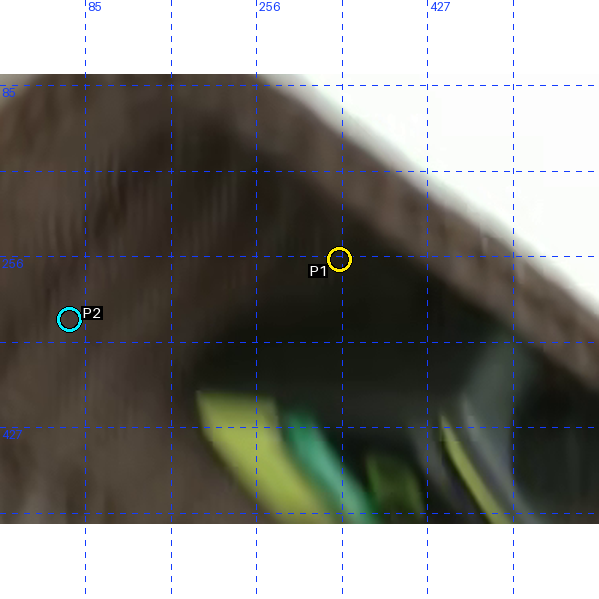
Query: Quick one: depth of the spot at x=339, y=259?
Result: approx. 330 mm
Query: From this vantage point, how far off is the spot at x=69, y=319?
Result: approx. 335 mm
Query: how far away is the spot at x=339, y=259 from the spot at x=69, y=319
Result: approx. 95 mm
